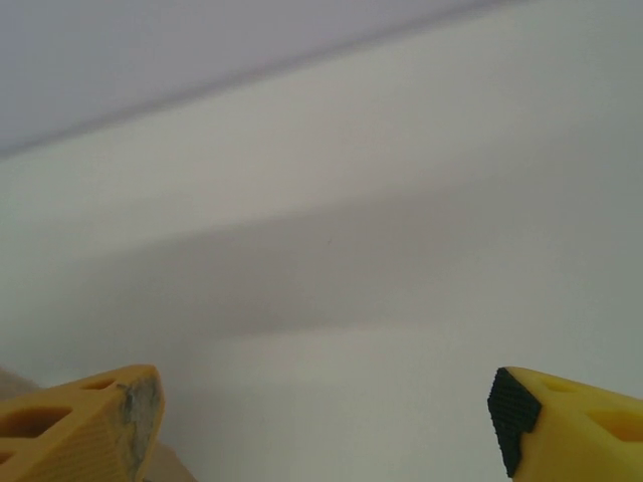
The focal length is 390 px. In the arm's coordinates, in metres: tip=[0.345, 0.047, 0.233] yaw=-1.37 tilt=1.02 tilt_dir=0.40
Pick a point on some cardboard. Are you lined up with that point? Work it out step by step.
Cardboard: pixel (166, 467)
Where the gripper would land if lowered vertically: (427, 441)
Offset right in the image ≈ -0.209 m
Offset up in the image ≈ -0.016 m
Image right, in the arm's axes = (cos(yaw), sin(yaw)) = (cos(-1.37), sin(-1.37)) = (0.199, -0.980)
Image up, in the arm's axes = (-sin(yaw), cos(yaw)) = (0.980, 0.199)
Move = offset right * image right + offset up * image up = -0.209 * (0.199, -0.980) + (-0.016) * (0.980, 0.199) = (-0.057, 0.202) m
Goal = tip + move = (0.345, 0.047) + (-0.057, 0.202) = (0.288, 0.249) m
Distance to move = sqrt((-0.057)^2 + 0.202^2) = 0.210 m
Lined up (within 0.02 m)? 0.210 >= 0.02, so no
